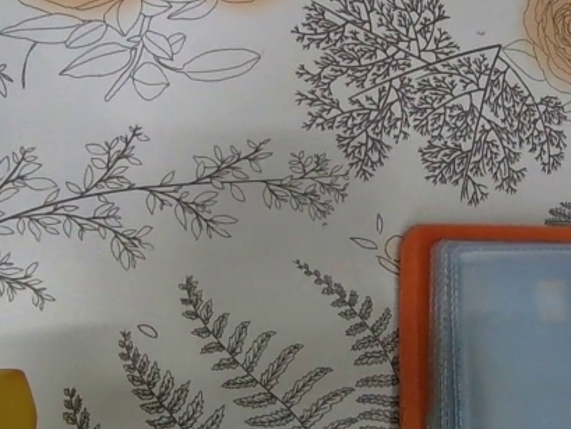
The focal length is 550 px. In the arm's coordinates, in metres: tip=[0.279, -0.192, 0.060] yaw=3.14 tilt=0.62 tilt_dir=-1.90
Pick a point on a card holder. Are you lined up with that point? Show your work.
Card holder: pixel (538, 373)
Going straight down, the gripper lands at: (261, 351)
Error right in the image ≈ 0.071 m
Error up in the image ≈ -0.008 m
Image right, in the arm's axes = (cos(yaw), sin(yaw)) = (cos(3.14), sin(3.14)) = (-1.000, 0.002)
Image up, in the arm's axes = (-sin(yaw), cos(yaw)) = (-0.002, -1.000)
Move = error right · image right + error up · image up = 0.071 · (-1.000, 0.002) + (-0.008) · (-0.002, -1.000) = (-0.071, 0.008) m
Target = tip + move = (0.279, -0.192) + (-0.071, 0.008) = (0.208, -0.184) m
Distance to move = √((-0.071)² + 0.008²) = 0.071 m
Lined up (within 0.02 m)? 0.071 ≥ 0.02, so no
